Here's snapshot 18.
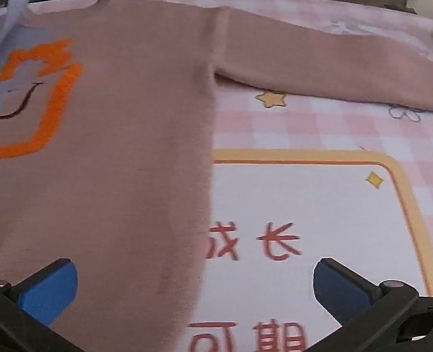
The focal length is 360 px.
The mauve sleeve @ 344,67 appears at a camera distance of 33.6 centimetres.
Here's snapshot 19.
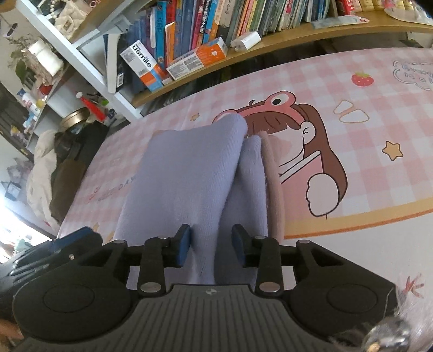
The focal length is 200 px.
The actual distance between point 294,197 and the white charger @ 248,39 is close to 34.0 centimetres.
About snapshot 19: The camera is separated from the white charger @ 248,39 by 33.5 centimetres.
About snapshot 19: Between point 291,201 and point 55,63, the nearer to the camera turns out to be point 291,201.
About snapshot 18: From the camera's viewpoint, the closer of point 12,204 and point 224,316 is point 224,316.
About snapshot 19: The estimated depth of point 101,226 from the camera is 34.8 centimetres.
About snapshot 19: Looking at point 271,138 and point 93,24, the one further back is point 93,24.
